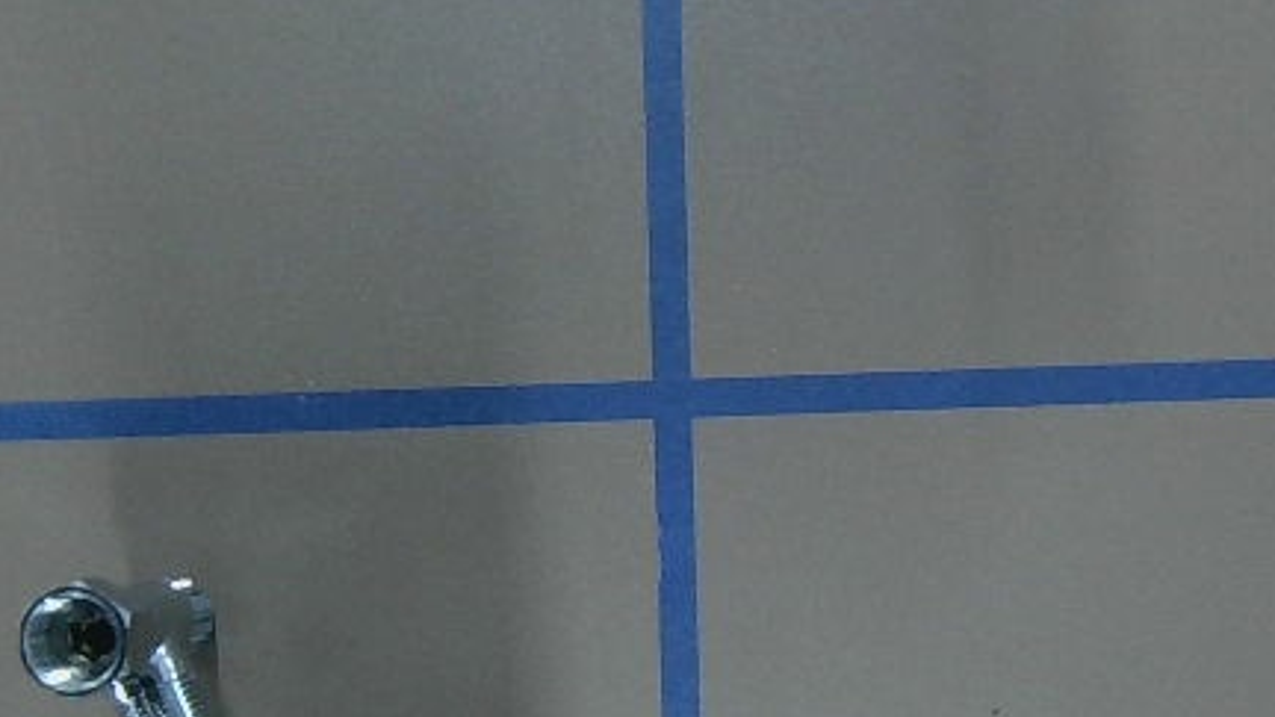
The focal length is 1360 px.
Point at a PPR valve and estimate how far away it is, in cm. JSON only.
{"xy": [128, 641], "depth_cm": 30.0}
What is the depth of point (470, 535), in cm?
35.5
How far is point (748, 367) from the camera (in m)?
0.353
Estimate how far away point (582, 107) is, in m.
0.350
